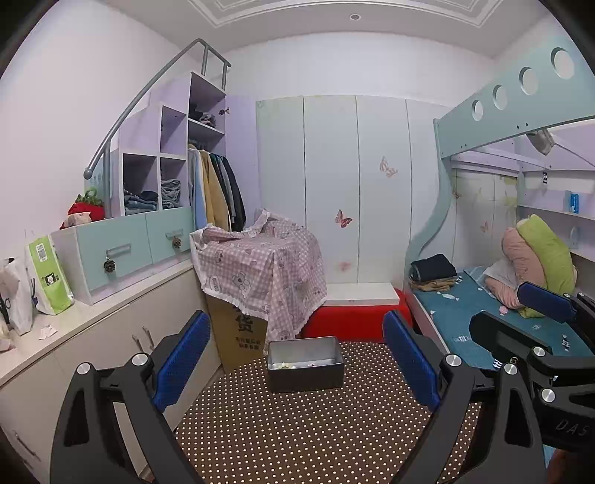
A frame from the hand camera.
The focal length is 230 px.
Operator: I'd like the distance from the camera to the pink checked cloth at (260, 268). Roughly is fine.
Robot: 3 feet
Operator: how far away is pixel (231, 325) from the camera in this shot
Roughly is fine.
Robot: 4 feet
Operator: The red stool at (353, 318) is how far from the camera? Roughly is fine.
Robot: 5 feet
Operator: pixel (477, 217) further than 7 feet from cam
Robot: no
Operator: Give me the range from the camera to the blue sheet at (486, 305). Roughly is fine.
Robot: 3 feet
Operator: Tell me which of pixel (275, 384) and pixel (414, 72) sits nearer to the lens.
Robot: pixel (275, 384)
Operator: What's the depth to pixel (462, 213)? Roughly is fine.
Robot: 5 feet
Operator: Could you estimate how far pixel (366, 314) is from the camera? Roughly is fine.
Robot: 5 feet
